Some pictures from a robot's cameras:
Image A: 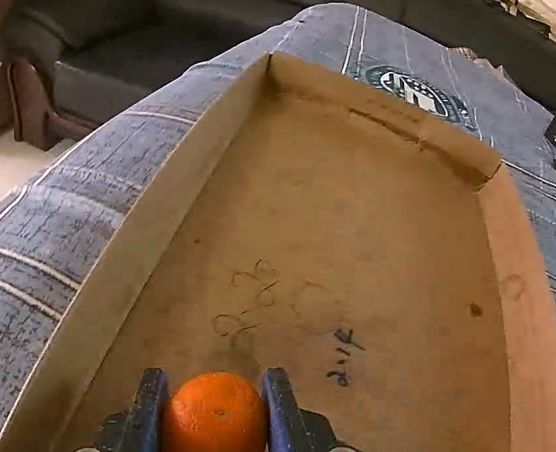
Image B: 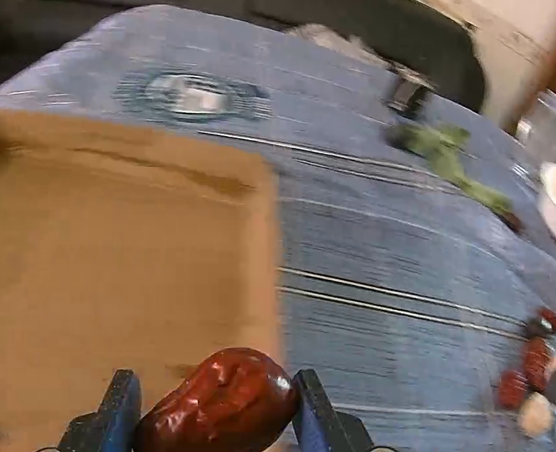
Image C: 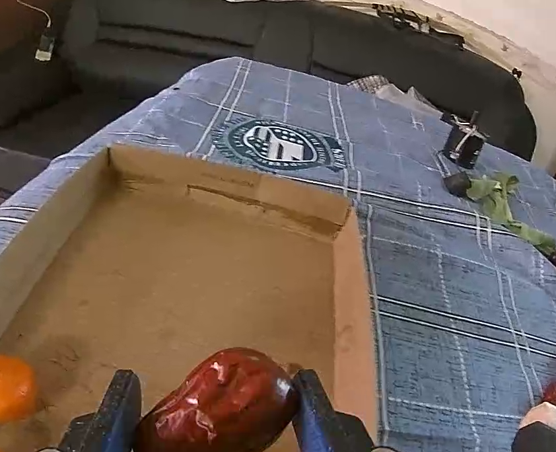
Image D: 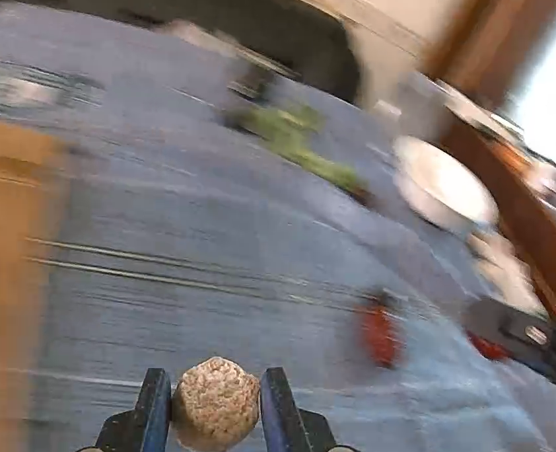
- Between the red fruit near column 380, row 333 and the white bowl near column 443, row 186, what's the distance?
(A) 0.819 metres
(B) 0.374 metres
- B
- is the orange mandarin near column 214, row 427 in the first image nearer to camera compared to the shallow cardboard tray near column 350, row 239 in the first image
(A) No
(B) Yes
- B
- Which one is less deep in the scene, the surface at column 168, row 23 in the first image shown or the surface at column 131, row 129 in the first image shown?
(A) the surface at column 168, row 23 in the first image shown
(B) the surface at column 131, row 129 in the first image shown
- B
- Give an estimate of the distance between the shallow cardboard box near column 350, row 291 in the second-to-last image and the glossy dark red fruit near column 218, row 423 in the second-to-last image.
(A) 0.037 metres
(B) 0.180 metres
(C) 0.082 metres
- B
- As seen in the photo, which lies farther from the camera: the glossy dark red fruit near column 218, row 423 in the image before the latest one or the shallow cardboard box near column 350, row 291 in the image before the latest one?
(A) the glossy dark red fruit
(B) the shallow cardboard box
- B
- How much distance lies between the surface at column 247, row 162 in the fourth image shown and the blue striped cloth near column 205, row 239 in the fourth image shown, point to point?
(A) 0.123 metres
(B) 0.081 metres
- A
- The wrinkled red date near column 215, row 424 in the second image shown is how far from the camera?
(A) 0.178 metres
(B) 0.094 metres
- B
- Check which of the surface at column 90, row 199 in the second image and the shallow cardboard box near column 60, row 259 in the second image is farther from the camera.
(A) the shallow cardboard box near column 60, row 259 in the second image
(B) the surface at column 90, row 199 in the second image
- B
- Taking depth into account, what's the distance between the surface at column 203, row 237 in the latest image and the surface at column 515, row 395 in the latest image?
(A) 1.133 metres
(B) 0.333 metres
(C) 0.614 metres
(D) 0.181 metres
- B
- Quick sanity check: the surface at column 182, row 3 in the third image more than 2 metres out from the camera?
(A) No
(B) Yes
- A
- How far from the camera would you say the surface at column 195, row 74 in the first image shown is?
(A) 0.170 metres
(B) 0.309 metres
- B
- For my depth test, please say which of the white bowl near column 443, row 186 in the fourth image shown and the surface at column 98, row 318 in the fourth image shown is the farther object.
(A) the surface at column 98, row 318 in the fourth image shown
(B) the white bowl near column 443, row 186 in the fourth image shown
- B
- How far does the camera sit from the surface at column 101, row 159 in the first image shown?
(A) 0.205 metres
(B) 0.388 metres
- A
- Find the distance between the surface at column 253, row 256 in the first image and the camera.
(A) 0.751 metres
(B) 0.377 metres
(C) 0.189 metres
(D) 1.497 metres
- C
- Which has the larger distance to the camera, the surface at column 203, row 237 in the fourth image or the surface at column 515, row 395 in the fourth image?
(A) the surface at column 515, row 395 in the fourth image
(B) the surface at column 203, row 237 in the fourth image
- A
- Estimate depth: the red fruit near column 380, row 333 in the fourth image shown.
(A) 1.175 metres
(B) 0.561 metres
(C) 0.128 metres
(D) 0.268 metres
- D
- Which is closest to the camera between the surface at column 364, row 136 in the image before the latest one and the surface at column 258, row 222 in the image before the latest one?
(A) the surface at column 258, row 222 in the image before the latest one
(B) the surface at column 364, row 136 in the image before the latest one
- A
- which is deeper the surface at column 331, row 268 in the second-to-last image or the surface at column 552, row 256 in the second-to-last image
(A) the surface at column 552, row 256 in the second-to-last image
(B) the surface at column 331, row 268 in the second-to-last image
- A
